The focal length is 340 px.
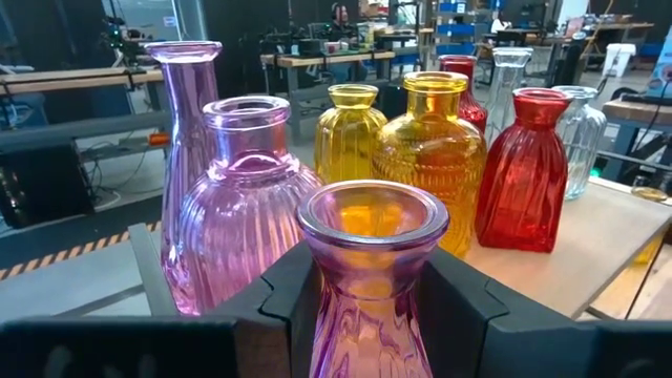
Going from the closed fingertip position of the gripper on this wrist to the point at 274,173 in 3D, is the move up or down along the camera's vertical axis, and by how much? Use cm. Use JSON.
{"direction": "up", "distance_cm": 2.6}

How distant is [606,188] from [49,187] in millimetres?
2901

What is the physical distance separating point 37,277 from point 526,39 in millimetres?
6211

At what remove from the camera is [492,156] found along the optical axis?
248 millimetres

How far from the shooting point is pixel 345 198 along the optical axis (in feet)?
0.32

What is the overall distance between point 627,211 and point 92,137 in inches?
127.17

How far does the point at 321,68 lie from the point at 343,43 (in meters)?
0.34

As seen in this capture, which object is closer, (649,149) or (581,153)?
(581,153)

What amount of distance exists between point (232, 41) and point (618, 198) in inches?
156.38

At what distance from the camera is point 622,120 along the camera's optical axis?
1.35m

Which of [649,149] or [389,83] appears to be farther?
[389,83]

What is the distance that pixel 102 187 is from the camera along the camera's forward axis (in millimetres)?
2670

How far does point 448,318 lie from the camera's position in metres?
0.08

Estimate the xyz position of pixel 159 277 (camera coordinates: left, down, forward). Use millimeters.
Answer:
(101, 48, 190)

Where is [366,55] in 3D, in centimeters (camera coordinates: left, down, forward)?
(-29.3, -139.9, 345.9)

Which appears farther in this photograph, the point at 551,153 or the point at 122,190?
the point at 122,190

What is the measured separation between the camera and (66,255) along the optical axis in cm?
190.7

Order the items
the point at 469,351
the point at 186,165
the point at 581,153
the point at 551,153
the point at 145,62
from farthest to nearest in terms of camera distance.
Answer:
the point at 145,62, the point at 581,153, the point at 551,153, the point at 186,165, the point at 469,351

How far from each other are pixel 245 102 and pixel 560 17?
6.43m

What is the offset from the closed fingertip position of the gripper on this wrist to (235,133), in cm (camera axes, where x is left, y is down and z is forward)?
(4.4, -3.9, 0.5)

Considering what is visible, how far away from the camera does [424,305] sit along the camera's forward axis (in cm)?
8.8

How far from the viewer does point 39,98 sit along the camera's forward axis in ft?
7.95

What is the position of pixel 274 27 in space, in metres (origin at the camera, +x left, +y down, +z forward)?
(0.708, -1.832, 3.767)

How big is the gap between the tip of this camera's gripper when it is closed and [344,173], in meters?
0.13

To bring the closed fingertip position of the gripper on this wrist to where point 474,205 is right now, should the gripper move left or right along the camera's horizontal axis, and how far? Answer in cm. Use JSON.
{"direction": "right", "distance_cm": 6.7}

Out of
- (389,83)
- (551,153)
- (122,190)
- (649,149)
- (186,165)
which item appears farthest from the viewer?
(389,83)

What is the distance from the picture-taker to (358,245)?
0.07 metres
